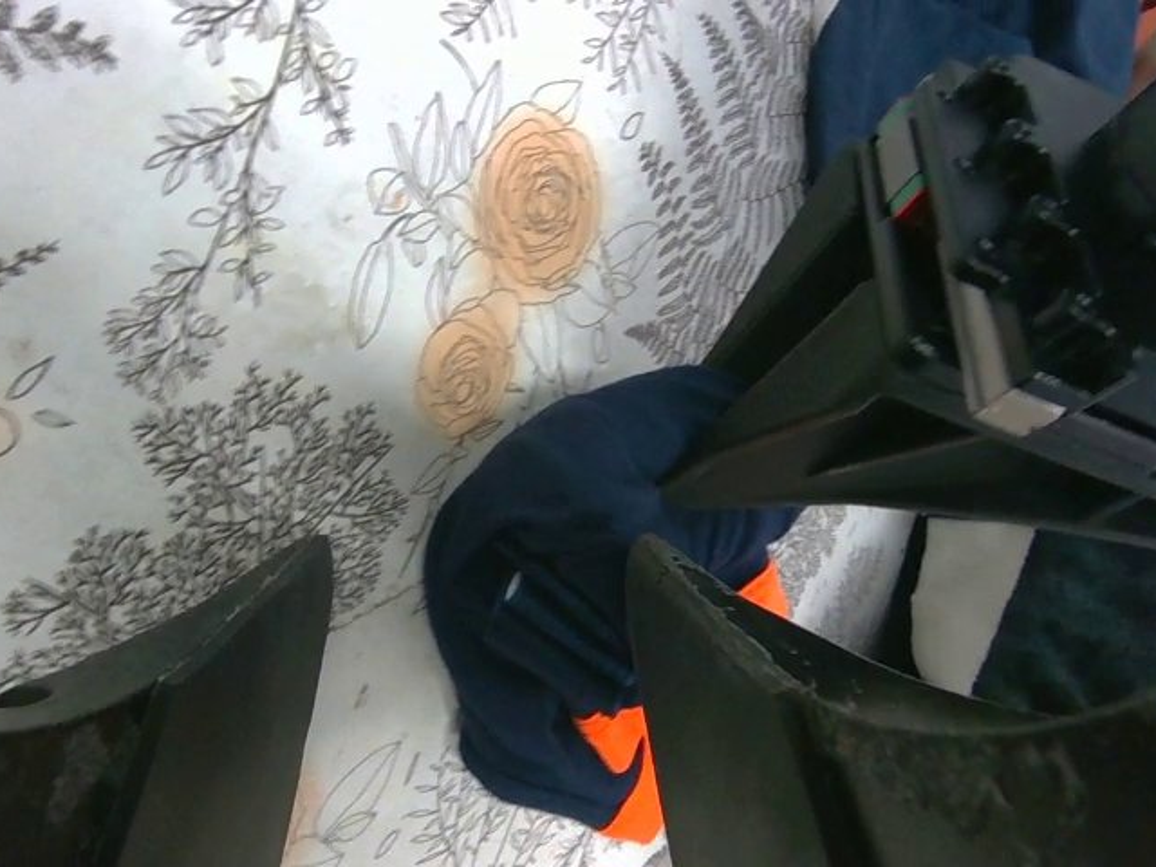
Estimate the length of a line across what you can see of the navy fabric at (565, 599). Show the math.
True size ≈ 11.0 cm
Edge pixels: (467, 764), (705, 368)
Size in the image = sqrt((705 - 467)^2 + (764 - 368)^2) = 462 px
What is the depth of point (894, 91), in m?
0.248
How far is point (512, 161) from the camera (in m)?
0.164
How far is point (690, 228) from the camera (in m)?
0.211
